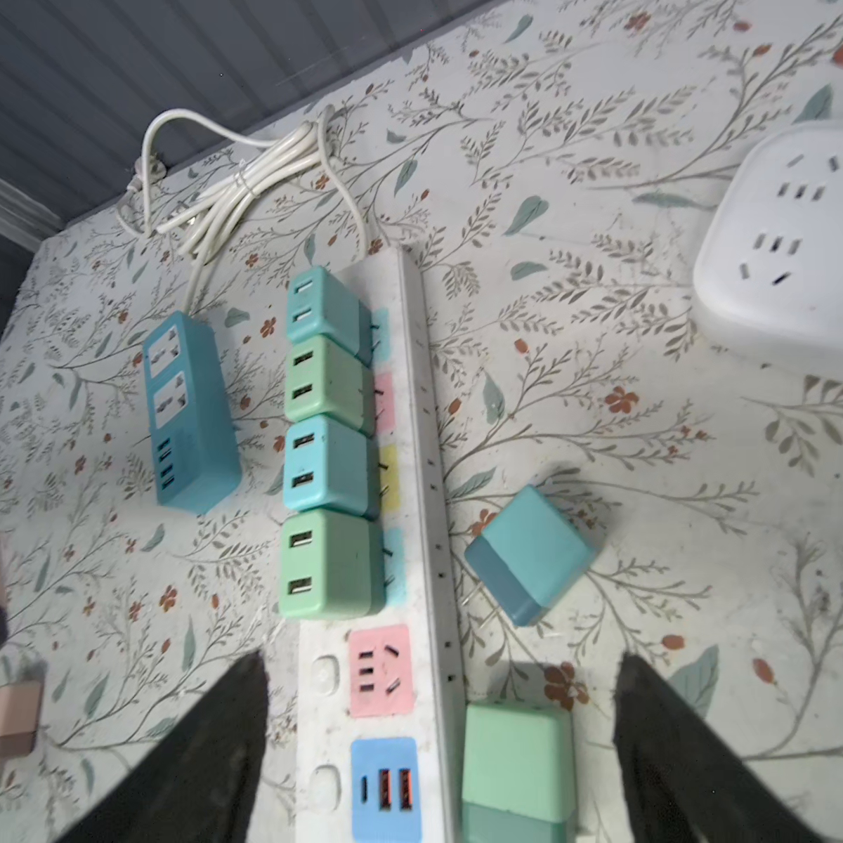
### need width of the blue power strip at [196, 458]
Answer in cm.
~5.9 centimeters

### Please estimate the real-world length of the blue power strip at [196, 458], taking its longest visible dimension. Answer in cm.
~16.2 centimeters

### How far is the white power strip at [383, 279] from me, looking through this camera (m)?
~0.297 meters

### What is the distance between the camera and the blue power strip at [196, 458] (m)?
~0.324 meters

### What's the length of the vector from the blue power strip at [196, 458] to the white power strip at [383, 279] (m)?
~0.172 meters

